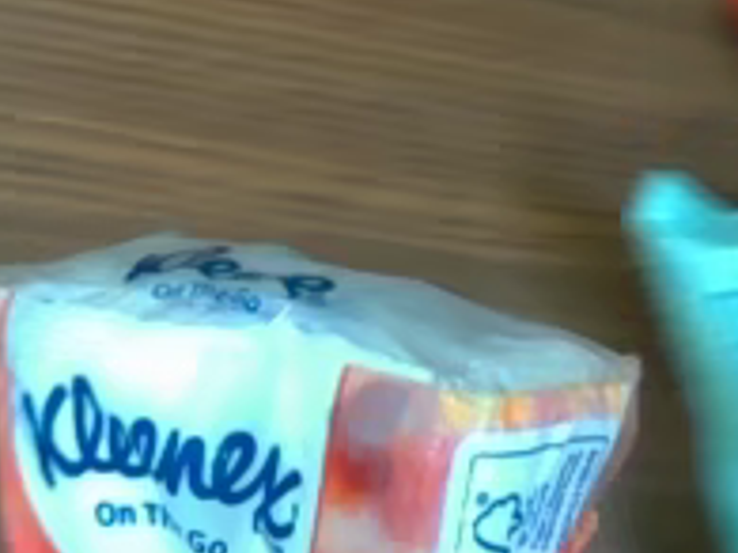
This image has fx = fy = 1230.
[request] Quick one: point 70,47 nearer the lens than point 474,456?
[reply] nope
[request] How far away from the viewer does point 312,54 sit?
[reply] approximately 0.227 meters
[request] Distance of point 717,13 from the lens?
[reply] approximately 0.251 meters
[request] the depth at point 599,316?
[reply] approximately 0.236 meters
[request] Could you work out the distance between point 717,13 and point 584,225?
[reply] approximately 0.054 meters
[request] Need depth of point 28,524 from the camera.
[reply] approximately 0.107 meters
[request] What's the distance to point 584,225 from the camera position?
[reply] approximately 0.237 meters
